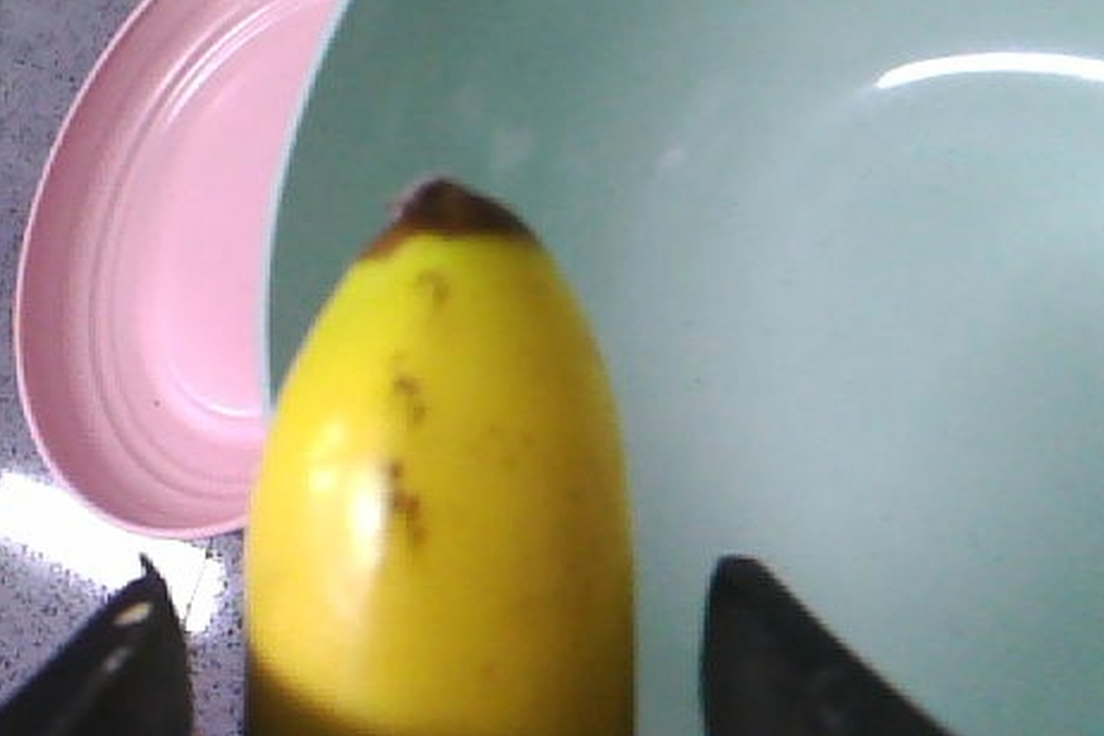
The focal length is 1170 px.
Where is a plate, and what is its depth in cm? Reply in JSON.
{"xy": [139, 297], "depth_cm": 39.8}
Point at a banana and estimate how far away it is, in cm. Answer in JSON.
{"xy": [443, 632], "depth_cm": 9.3}
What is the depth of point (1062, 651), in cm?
20.1
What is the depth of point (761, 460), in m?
0.238
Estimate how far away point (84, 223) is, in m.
0.411
